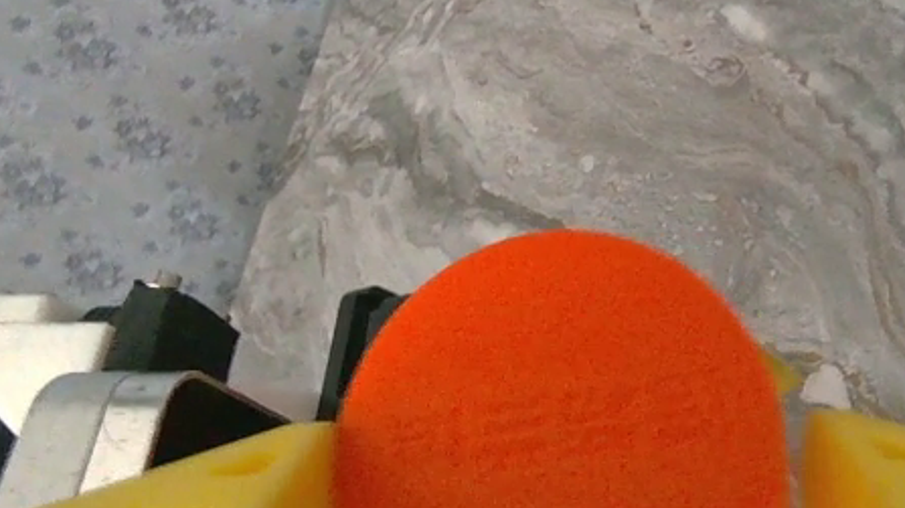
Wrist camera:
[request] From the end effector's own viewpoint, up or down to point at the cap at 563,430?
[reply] Should be up.
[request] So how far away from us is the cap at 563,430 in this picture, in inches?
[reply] The cap at 563,430 sits about 3.3 in away.
